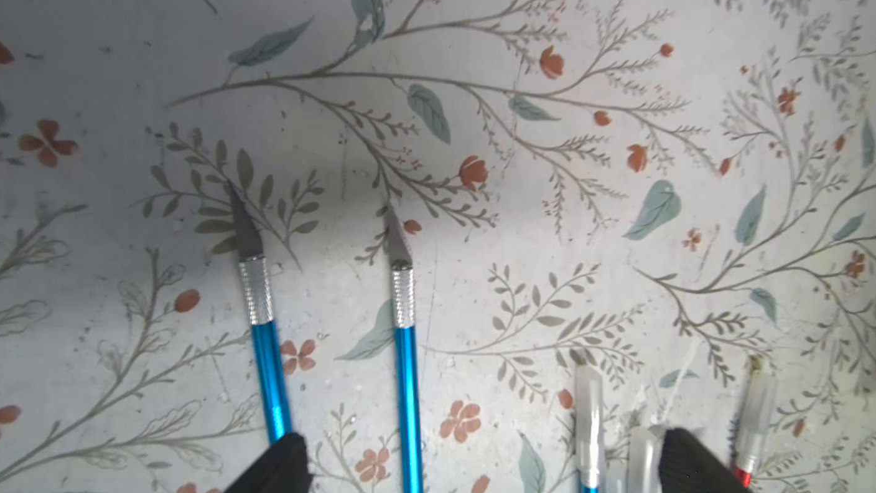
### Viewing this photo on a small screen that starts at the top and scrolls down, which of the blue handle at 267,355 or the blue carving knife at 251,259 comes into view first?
the blue carving knife

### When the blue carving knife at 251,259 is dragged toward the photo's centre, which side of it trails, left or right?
left

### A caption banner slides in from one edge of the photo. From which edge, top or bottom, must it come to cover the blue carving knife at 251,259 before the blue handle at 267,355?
top

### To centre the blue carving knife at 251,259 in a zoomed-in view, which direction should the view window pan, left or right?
left

